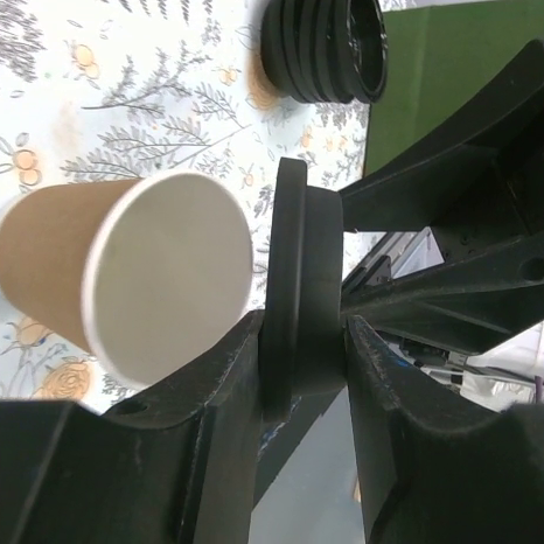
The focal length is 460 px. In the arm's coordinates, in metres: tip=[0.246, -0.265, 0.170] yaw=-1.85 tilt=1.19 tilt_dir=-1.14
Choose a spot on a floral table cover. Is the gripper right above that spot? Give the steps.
Floral table cover: at (78, 82)
Spot straight below the gripper: (30, 271)
Error right in the picture ≈ 0.033 m
Error up in the picture ≈ 0.091 m
Picture right, in the arm's axes = (cos(yaw), sin(yaw)) = (cos(-1.85), sin(-1.85)) = (-0.276, -0.961)
Picture up, in the arm's axes = (-sin(yaw), cos(yaw)) = (0.961, -0.276)
Move = error right · picture right + error up · picture up = 0.033 · (-0.276, -0.961) + 0.091 · (0.961, -0.276) = (0.078, -0.057) m
Goal = tip + move = (0.246, -0.265) + (0.078, -0.057) = (0.324, -0.322) m
Length of the move = √(0.078² + (-0.057)²) = 0.097 m
Lined up (within 0.02 m)? 0.097 ≥ 0.02, so no
